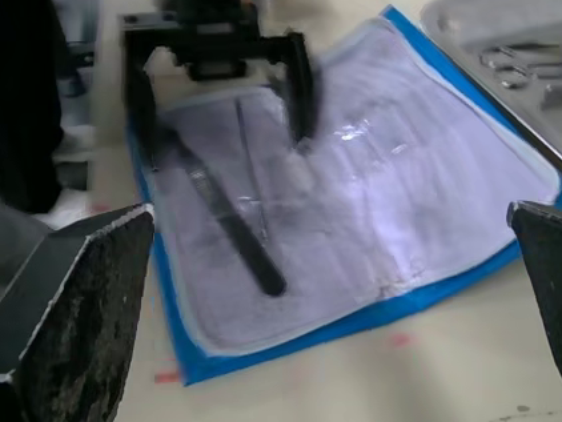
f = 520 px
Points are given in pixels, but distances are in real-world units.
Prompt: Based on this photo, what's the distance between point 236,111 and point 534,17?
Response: Approximately 23.0 cm

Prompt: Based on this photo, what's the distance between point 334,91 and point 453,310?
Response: Approximately 13.7 cm

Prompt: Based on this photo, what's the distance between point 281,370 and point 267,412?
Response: Approximately 1.6 cm

